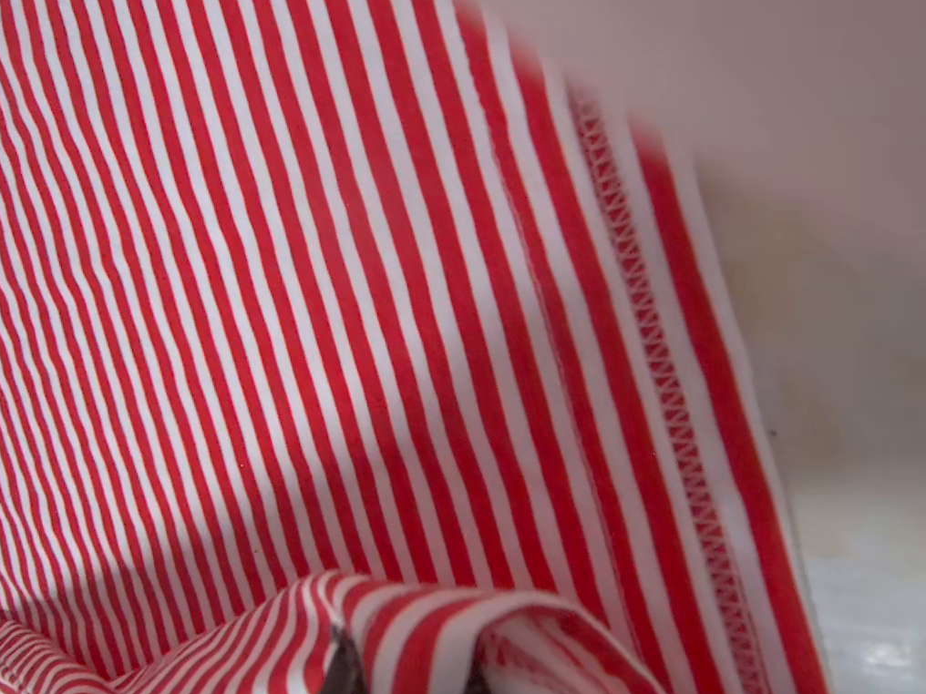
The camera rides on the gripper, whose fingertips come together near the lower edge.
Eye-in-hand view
Horizontal and vertical move so the jaws point at the striped cloth at x=200, y=331? I need it in centimetres. No need to be exact.
Left by 6cm and up by 1cm
If we only count the gripper's forward direction, how far is the striped cloth at x=200, y=331 from the fingertips? I need it in centimetres. No need to be exact.
Around 9cm
